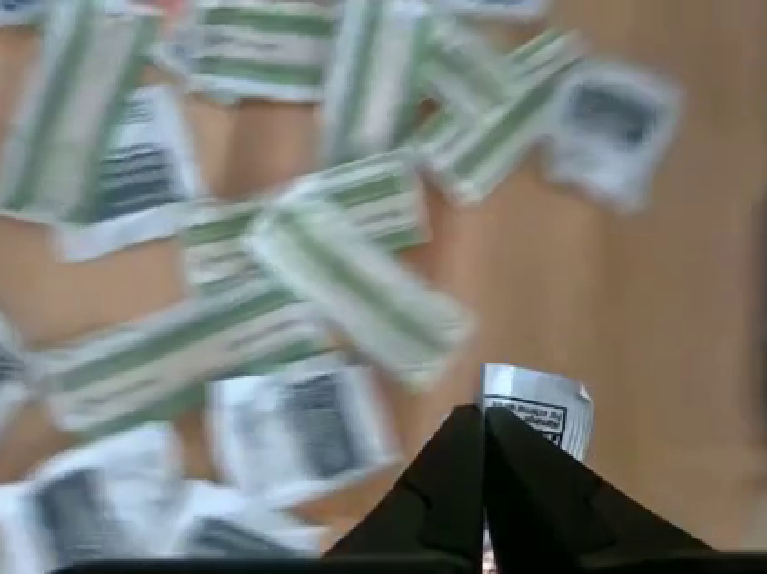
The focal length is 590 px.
Prompt: how wide is the small white packet at column 302, row 436, more than 8.5 centimetres? Answer yes or no.
Response: no

Prompt: camera to the small white packet at column 302, row 436 distance pls
In cm, please. Digits only.
Response: 20.3

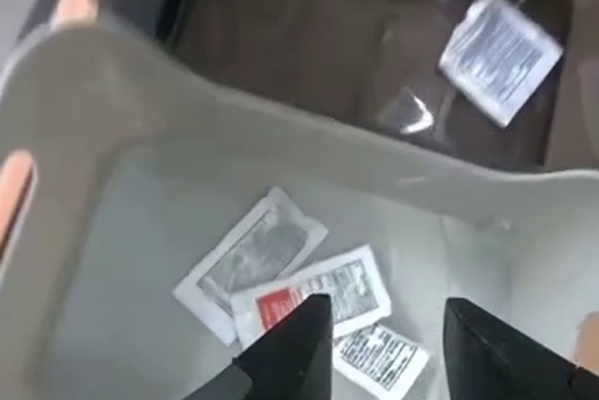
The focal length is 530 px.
Prompt: how wide is the barcoded white label at column 502, row 55, more than 3 centimetres? Answer yes or no.
Response: yes

Prompt: camera to the barcoded white label at column 502, row 55 distance pls
In cm, please. Digits only.
Response: 24.6

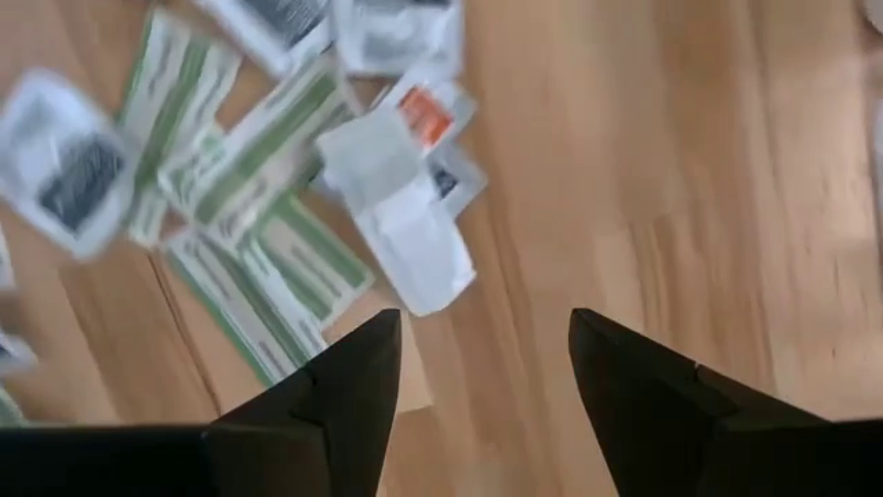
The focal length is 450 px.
Prompt: how wide is the orange label, more than 4.6 centimetres? Answer yes or no.
Response: no

Prompt: camera to the orange label distance pls
In cm, please. Digits only.
Response: 18.1

